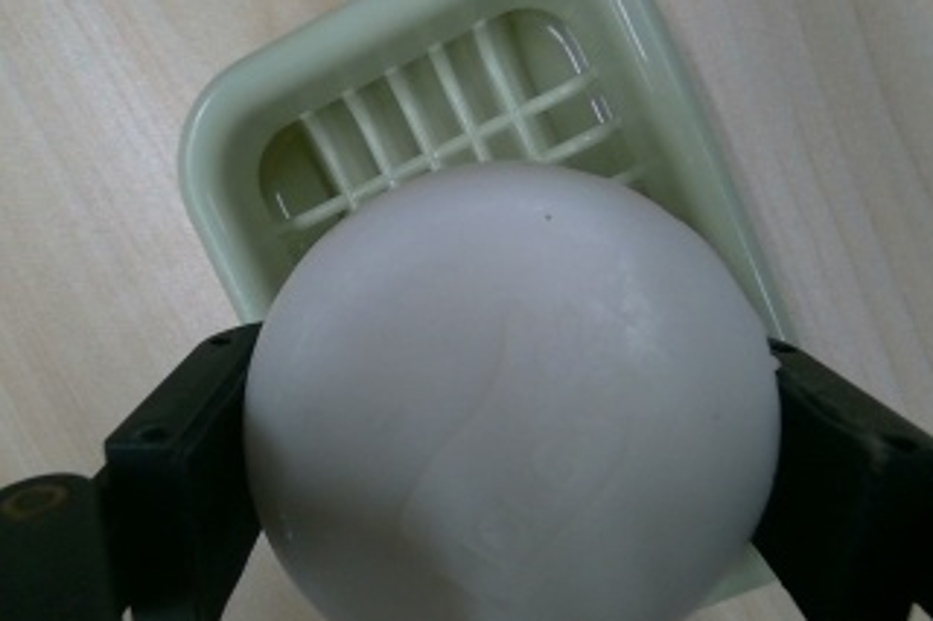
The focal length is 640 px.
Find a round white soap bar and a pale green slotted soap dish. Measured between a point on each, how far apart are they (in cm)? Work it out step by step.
Round white soap bar: at (511, 424), depth ≈ 6.7 cm
Pale green slotted soap dish: at (485, 62), depth ≈ 11.5 cm
Gap in the image plane ≈ 5.8 cm
Depth gap = 11.5 - 6.7 = 4.8 cm
Distance = √(gap in the image plane² + depth gap²) = √(5.8² + 4.8²) = 7.5 cm
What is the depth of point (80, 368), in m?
0.147
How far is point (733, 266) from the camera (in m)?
0.105
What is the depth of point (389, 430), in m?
0.068
